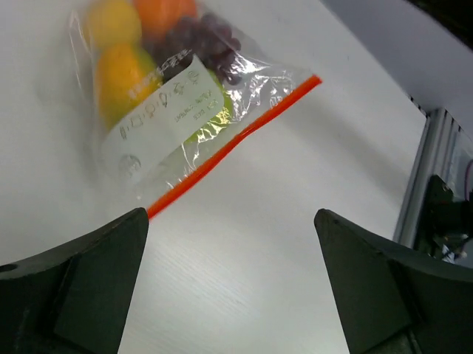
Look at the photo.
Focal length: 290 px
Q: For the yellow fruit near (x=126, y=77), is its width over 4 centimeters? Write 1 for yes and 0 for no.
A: 1
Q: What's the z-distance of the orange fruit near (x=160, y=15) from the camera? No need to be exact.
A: 33 centimeters
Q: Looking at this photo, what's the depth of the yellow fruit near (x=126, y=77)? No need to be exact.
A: 27 centimeters
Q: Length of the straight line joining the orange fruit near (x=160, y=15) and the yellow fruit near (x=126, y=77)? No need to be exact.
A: 11 centimeters
